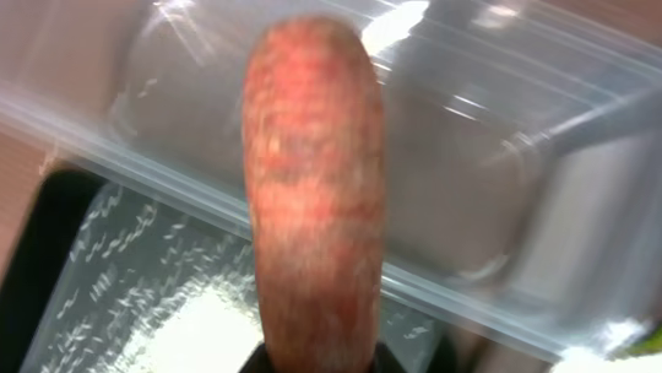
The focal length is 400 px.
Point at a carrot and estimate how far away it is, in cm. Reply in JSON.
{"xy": [311, 99], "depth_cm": 6.5}
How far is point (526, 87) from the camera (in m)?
0.217
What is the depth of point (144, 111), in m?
0.272
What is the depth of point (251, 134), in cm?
7.0
